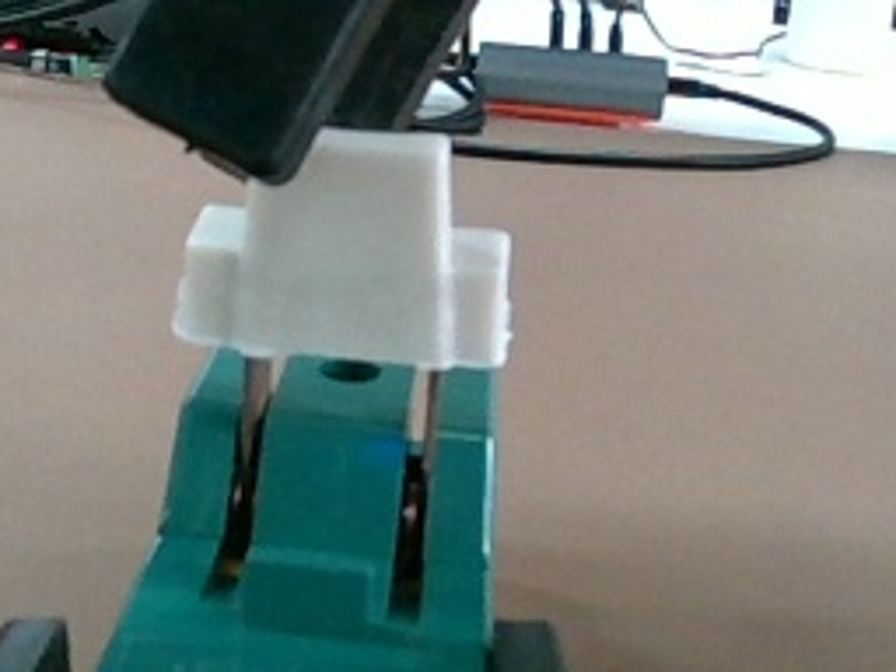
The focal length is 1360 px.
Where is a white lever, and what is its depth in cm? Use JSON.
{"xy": [341, 257], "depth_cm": 17.2}
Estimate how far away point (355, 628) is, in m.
0.154
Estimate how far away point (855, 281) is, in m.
0.420
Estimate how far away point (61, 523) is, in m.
0.243
